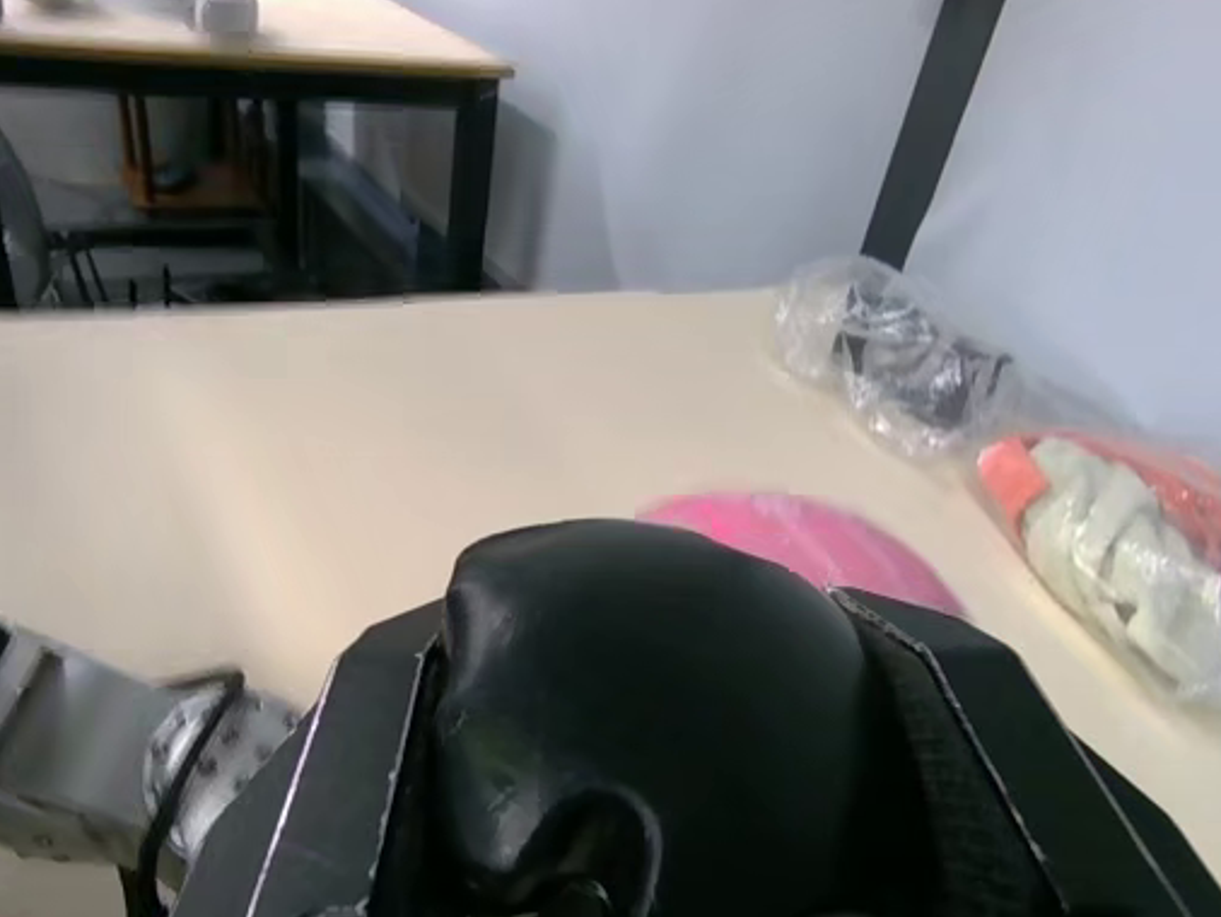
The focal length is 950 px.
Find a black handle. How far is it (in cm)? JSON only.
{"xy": [655, 739], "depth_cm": 6.6}
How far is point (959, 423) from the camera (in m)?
0.728
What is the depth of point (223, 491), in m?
0.574
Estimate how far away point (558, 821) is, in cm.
6.3
